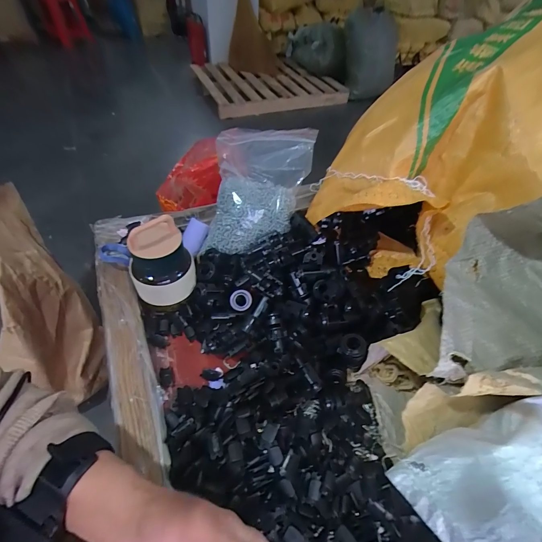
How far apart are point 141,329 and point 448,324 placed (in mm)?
345

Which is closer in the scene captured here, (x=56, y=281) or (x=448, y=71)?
(x=448, y=71)

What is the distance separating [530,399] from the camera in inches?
11.51

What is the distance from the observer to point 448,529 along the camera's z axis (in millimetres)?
226

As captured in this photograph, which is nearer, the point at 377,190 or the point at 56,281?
the point at 377,190

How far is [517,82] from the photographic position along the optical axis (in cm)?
34.9

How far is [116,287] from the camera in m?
0.42

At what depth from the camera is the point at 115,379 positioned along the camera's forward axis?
33.4 cm

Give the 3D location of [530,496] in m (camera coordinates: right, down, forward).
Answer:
(0.186, 0.162, 0.214)

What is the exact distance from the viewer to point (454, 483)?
0.24m

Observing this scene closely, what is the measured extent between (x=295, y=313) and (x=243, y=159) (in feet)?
0.78

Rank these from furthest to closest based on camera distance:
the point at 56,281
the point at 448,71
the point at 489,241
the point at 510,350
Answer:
the point at 56,281 → the point at 448,71 → the point at 489,241 → the point at 510,350

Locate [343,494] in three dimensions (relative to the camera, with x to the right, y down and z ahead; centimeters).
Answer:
(6.9, 21.2, 28.3)

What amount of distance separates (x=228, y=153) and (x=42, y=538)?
41.2cm

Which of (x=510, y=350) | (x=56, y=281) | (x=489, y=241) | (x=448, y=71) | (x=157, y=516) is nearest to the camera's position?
(x=157, y=516)

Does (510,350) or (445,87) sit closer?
(510,350)

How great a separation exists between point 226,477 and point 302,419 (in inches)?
3.58

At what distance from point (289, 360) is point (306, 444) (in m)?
0.09

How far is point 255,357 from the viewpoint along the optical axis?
0.37m

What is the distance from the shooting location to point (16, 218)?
750 millimetres

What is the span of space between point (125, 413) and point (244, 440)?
0.13 meters

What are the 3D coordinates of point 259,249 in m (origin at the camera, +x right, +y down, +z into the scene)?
(-0.017, -0.030, 0.421)

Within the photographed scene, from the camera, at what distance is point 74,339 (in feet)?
2.67
